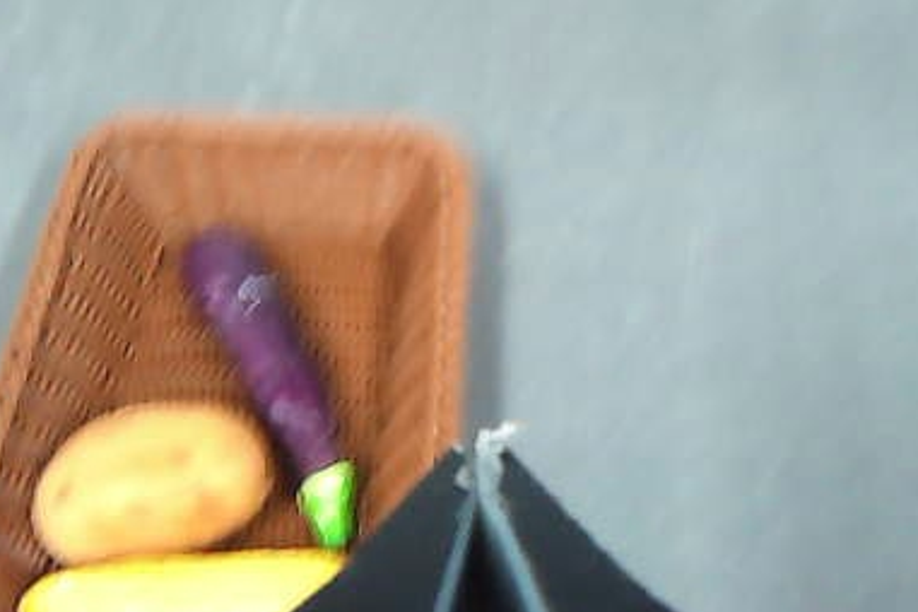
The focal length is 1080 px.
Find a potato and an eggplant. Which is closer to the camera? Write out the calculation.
Potato: pixel (153, 478), depth ≈ 42.2 cm
Eggplant: pixel (268, 365), depth ≈ 47.8 cm
Depths: 42.2 < 47.8
Closer to the camera: potato
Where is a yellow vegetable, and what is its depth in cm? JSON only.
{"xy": [172, 603], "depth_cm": 41.2}
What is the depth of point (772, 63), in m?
0.683
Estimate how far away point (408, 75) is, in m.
0.663
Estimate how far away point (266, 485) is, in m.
0.446
